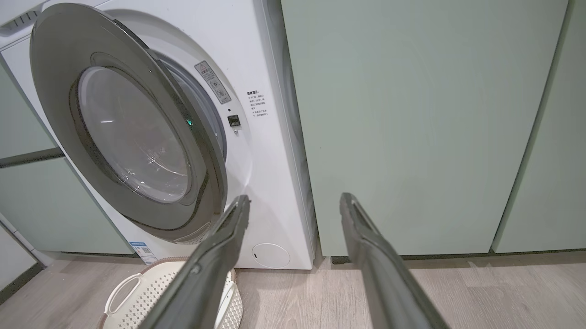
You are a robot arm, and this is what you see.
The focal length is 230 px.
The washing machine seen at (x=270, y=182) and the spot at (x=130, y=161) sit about 0.37 m from each other.
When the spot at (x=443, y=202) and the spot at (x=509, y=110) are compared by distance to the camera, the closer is the spot at (x=509, y=110).
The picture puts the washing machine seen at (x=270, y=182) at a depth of 0.50 m.
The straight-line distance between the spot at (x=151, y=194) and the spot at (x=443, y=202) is 0.69 m.
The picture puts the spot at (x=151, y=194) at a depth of 0.57 m.
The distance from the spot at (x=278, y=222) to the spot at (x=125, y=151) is 0.42 m.
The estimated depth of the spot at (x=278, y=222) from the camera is 0.56 m.
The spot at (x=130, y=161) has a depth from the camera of 0.56 m.
